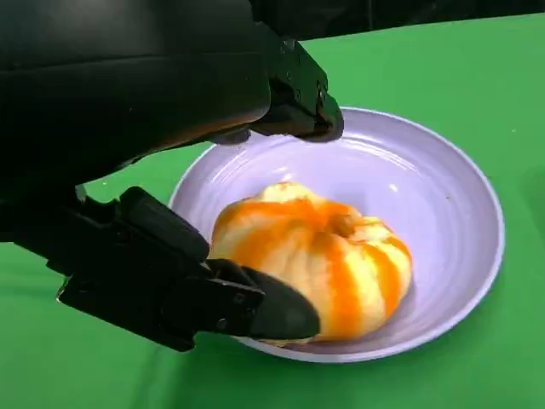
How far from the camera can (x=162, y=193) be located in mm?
262

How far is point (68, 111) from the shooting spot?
2.13 inches

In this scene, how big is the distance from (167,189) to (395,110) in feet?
0.693

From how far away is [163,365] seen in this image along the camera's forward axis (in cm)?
16.9

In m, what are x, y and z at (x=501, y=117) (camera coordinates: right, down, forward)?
(0.189, -0.075, 0.279)

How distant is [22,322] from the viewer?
0.650 feet

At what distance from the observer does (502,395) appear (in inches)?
5.63

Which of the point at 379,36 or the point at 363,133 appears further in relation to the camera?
the point at 379,36

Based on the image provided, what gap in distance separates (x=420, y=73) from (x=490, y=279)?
0.258m

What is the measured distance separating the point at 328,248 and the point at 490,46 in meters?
0.361

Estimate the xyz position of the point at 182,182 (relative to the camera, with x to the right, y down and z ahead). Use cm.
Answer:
(-6.4, -1.6, 22.9)

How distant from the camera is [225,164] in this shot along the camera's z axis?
25.4cm

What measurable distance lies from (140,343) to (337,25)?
733 mm

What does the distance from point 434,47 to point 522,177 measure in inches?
8.84

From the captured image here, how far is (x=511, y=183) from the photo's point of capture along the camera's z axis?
226 millimetres

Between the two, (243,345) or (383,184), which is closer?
(243,345)

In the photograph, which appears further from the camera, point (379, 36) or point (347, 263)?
point (379, 36)

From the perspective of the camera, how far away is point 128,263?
8.5 centimetres

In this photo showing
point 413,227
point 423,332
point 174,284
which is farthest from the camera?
point 413,227

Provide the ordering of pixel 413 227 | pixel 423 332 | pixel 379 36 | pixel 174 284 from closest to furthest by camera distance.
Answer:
pixel 174 284 → pixel 423 332 → pixel 413 227 → pixel 379 36

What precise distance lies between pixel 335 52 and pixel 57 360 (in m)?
0.399

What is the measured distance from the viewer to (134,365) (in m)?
0.171

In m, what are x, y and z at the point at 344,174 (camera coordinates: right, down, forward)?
(0.050, -0.023, 0.249)
